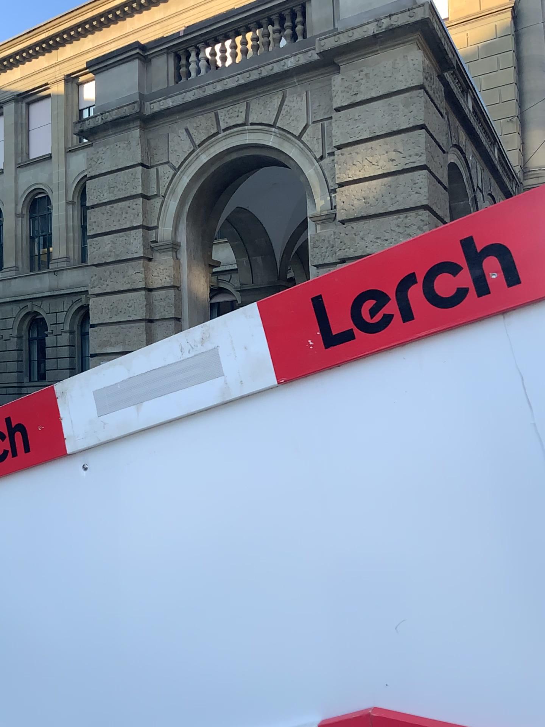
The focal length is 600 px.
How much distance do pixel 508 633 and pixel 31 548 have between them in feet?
3.16

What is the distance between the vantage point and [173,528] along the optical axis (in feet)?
3.65

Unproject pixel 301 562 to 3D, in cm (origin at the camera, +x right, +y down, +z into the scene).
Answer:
(5, 34, 98)

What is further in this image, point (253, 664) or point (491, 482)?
point (253, 664)

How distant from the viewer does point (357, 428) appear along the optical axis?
0.95m

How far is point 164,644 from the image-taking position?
1.11 metres

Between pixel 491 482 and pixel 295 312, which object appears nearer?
pixel 491 482

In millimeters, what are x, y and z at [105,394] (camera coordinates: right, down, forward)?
(-319, 75, 1161)

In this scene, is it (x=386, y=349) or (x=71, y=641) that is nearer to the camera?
(x=386, y=349)

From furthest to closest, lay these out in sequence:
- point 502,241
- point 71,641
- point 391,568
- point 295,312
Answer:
point 71,641 > point 295,312 > point 391,568 > point 502,241

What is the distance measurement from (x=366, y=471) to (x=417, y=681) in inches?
12.2

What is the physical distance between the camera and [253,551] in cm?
103

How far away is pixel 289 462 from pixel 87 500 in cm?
47

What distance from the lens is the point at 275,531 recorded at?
1.01 m

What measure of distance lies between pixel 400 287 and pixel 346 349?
0.13m

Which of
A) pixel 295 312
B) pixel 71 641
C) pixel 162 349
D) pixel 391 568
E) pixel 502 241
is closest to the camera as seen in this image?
pixel 502 241

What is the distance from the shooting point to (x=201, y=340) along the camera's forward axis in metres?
1.07

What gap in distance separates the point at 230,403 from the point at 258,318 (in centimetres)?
16

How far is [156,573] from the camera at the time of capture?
1.13 m

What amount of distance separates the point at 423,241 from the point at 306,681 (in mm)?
717

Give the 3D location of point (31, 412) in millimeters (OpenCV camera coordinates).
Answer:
(-508, 119, 1279)

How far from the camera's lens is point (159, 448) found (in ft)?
3.74

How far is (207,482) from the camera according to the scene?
3.55 ft
